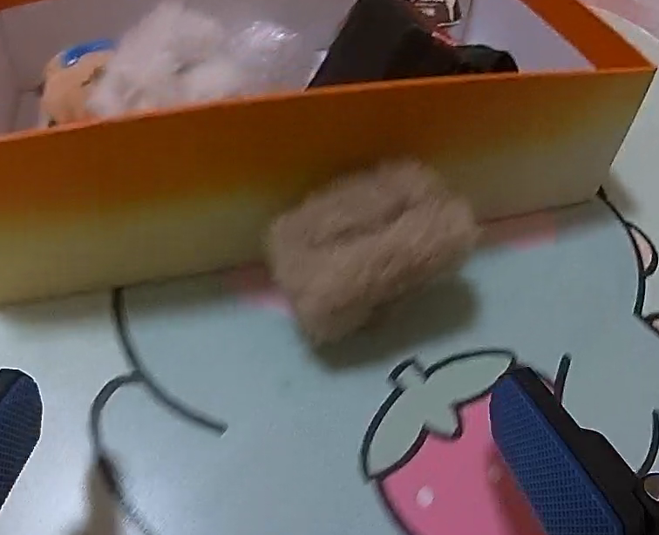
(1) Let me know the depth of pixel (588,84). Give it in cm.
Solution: 14.7
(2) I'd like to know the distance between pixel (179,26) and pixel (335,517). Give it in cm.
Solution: 16.4
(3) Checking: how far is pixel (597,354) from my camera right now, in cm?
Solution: 16.6
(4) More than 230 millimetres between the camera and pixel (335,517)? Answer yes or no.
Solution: No
